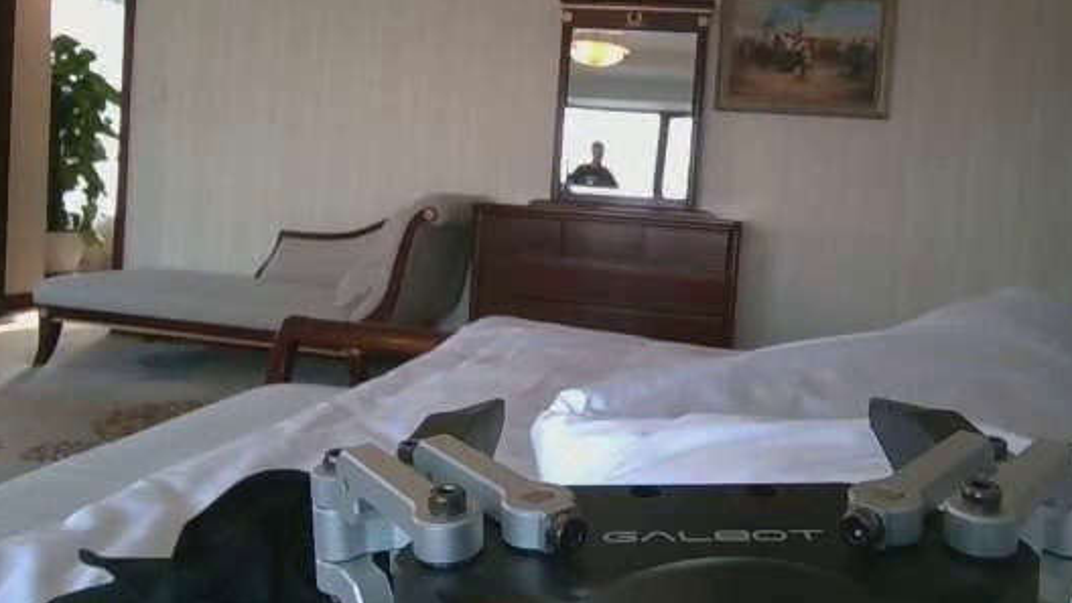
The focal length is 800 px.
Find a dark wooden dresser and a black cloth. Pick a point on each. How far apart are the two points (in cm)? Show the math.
Dark wooden dresser: pixel (648, 273), depth ≈ 335.2 cm
Black cloth: pixel (232, 597), depth ≈ 50.3 cm
Difference across the image ≈ 28.9 cm
Depth difference = 335.2 - 50.3 = 284.9 cm
Total distance = √(difference across the image² + depth difference²) = √(28.9² + 284.9²) = 286.4 cm
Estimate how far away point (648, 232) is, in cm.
334.5
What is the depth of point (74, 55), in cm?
478.9
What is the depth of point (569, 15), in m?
3.772
